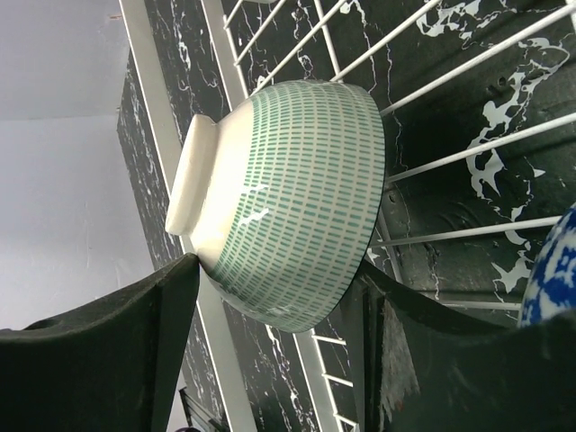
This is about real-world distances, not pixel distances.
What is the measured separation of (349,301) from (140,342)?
7.7cm

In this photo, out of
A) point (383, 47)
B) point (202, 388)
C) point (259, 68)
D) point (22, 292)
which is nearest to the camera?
point (383, 47)

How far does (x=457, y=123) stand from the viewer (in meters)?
0.164

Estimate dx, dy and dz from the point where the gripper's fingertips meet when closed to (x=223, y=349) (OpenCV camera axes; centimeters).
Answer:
(-2.9, 5.7, 5.0)

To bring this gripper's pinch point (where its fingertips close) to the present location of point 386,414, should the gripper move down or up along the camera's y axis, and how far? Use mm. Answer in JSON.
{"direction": "down", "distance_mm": 35}

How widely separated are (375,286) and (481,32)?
0.397ft

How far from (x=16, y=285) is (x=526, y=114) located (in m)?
0.952

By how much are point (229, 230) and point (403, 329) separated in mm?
65

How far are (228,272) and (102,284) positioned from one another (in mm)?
855

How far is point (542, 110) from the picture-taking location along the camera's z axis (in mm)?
135

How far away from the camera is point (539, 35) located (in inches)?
5.15

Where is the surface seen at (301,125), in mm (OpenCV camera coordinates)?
(4, -31, 116)

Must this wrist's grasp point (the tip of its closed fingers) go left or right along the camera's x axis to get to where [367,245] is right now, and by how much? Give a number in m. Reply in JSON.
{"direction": "right", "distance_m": 0.033}

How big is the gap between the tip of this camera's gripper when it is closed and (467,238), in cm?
9.8

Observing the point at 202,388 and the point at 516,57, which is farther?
the point at 202,388

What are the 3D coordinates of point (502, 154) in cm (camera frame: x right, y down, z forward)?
(9.2, -2.8, 15.0)

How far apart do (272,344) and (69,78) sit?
0.690 m

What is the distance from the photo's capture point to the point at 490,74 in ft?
0.485

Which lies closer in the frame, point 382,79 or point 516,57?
point 516,57

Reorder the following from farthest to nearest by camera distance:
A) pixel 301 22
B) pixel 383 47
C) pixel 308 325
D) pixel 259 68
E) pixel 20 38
pixel 20 38 → pixel 259 68 → pixel 301 22 → pixel 383 47 → pixel 308 325

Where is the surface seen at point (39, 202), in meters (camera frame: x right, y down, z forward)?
(-0.577, -0.040, 0.810)

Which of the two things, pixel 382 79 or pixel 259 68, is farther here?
pixel 259 68

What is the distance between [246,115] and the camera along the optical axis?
0.412 feet

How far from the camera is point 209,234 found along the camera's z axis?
0.126 meters

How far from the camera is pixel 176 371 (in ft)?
0.392

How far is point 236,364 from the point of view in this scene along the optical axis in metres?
0.200

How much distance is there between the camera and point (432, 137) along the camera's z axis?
176mm
